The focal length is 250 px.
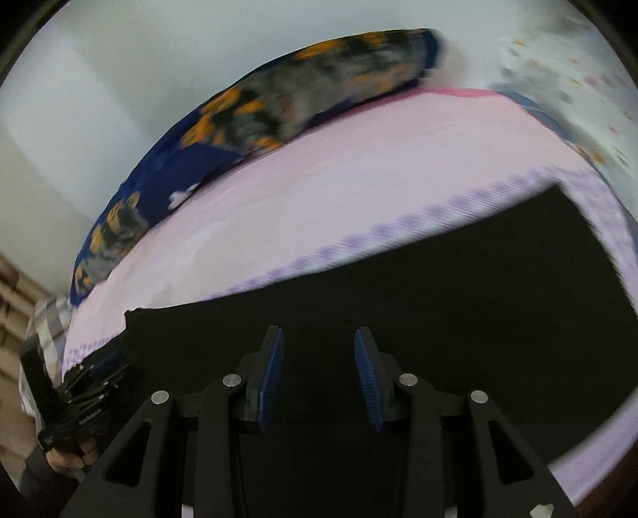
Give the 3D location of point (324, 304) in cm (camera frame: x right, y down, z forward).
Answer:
(0.6, 2.4, 17.6)

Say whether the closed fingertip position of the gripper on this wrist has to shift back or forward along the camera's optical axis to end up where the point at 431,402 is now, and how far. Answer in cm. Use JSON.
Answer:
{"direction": "back", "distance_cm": 6.5}

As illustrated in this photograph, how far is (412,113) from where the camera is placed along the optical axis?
28.4cm

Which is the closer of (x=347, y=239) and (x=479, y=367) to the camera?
(x=479, y=367)

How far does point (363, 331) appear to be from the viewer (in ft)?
0.373

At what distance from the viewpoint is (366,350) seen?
0.099m

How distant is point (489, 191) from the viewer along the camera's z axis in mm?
175

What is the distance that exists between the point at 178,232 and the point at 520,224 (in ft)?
1.463

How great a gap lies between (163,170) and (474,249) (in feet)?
1.468

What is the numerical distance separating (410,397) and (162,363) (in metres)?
0.236

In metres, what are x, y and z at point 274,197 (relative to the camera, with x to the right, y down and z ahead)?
(-0.051, -0.089, 0.289)

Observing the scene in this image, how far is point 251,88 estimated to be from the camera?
0.925ft

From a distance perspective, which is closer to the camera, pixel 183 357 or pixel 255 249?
pixel 183 357

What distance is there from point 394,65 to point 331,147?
0.604 ft

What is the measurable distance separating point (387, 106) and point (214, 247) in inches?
13.08

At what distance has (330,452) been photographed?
4.56 inches

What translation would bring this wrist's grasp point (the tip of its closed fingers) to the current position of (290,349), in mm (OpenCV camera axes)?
(-19, 18, 34)

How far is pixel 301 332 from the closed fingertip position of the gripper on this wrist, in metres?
0.041

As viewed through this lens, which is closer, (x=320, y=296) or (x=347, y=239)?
(x=320, y=296)

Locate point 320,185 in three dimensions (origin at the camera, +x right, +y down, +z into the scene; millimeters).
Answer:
(4, -95, 266)

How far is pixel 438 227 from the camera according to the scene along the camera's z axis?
0.593ft

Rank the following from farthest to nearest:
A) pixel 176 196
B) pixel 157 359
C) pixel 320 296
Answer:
pixel 176 196, pixel 157 359, pixel 320 296

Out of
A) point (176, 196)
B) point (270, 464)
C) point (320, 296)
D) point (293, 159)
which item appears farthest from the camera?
point (176, 196)

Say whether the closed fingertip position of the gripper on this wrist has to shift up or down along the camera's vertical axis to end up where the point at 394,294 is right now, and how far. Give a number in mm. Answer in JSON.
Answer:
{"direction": "up", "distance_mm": 20}

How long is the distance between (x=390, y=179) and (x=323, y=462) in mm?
245

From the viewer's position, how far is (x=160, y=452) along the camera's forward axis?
0.137 feet

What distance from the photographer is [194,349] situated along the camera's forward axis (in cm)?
19.8
